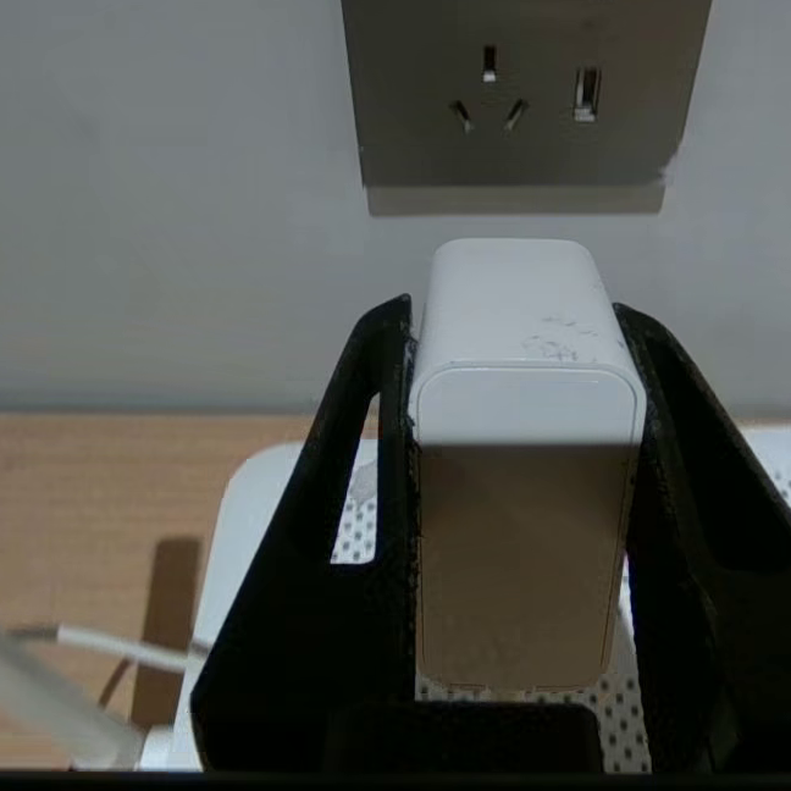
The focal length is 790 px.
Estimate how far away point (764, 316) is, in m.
0.24
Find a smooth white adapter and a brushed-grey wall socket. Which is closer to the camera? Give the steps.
Smooth white adapter: pixel (525, 387), depth ≈ 8.5 cm
Brushed-grey wall socket: pixel (516, 57), depth ≈ 17.7 cm
Depths: 8.5 < 17.7
Closer: smooth white adapter
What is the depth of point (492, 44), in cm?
17.5
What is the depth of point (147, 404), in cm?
27.0
